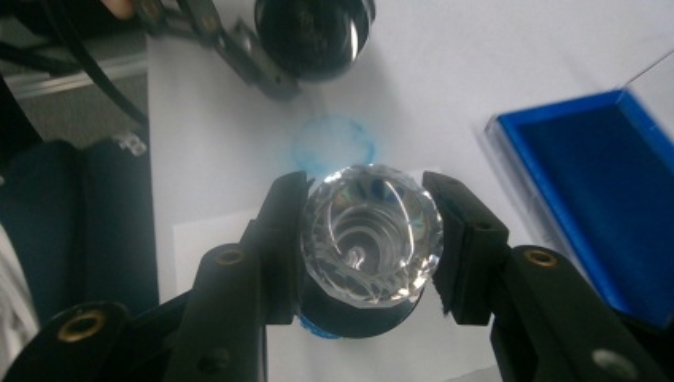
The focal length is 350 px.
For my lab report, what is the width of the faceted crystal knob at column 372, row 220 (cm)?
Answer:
Approximately 3.4 centimetres
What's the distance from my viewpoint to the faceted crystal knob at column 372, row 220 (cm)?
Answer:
Approximately 8.7 centimetres
